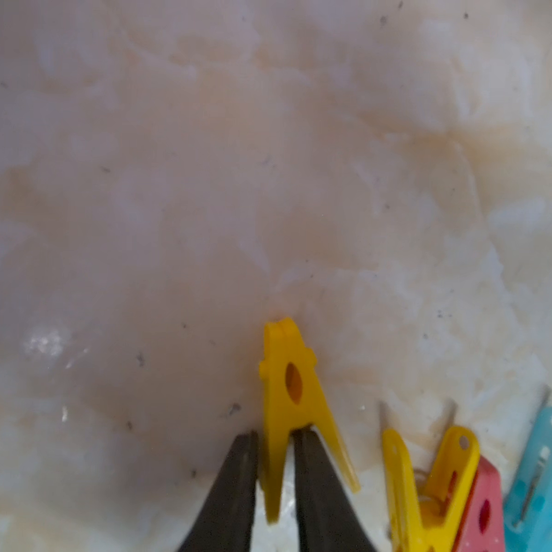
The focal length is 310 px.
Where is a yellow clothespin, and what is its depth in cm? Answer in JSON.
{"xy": [423, 522], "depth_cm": 10.2}
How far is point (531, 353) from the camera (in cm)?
11.7
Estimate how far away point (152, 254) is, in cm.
8.8
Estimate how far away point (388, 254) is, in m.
0.10
